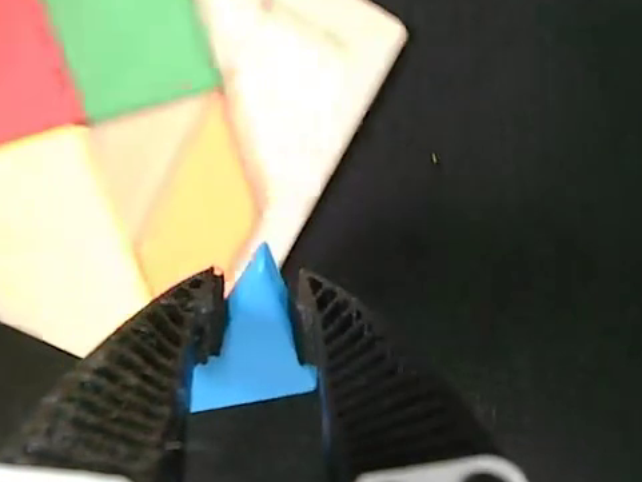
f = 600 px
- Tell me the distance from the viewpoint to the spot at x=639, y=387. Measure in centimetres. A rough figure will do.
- 20 centimetres
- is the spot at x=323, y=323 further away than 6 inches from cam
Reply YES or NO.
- NO
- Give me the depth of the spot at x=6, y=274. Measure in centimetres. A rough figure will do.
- 16 centimetres
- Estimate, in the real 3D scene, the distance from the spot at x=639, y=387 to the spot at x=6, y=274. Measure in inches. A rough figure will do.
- 8 inches
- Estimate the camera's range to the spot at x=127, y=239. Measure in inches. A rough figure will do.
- 6 inches
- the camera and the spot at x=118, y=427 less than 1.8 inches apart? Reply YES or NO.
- NO
